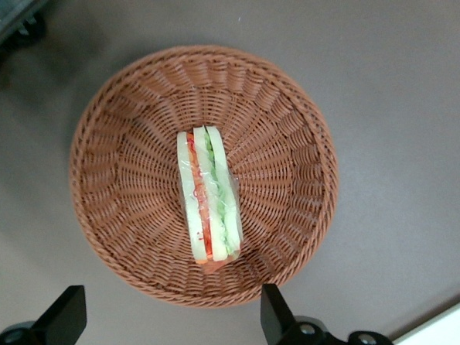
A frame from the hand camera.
To withdraw sideways from the basket @ <120, 155>, should the gripper move to the left or to the right?
Right

Does the sandwich appear to the left or to the right of the basket @ <120, 155> in the frame?
Right

